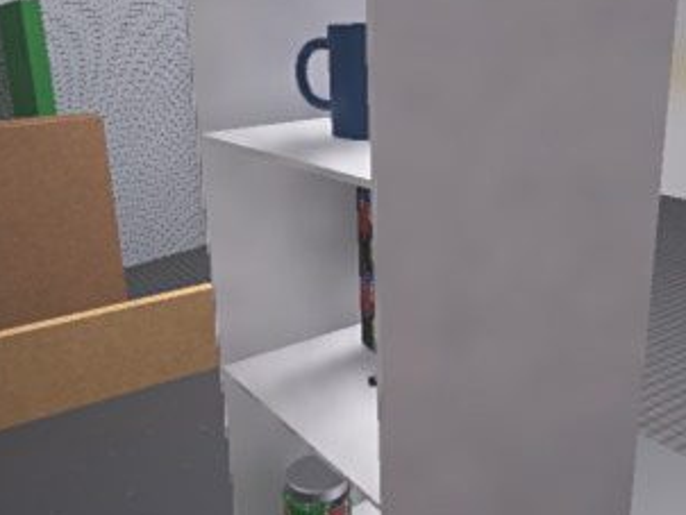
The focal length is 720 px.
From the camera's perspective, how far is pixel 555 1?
445mm

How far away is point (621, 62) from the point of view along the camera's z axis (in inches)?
19.48

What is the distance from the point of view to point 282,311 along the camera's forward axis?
27.45 inches

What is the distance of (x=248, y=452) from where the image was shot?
716 mm

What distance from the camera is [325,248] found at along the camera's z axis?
707 mm

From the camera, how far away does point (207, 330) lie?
114.5 cm

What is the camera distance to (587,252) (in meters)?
0.525
